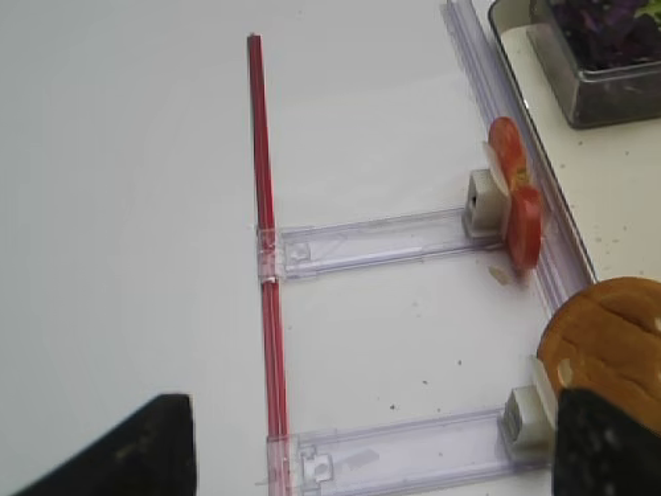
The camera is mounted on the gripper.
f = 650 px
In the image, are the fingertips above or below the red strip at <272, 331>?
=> Below
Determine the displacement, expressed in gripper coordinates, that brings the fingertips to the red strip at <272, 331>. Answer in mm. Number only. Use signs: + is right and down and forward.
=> -55, 92, 241
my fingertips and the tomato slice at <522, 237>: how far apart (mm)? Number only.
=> 247
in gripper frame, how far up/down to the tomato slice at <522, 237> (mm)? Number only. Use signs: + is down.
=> 32
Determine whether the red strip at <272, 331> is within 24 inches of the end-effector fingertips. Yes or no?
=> Yes
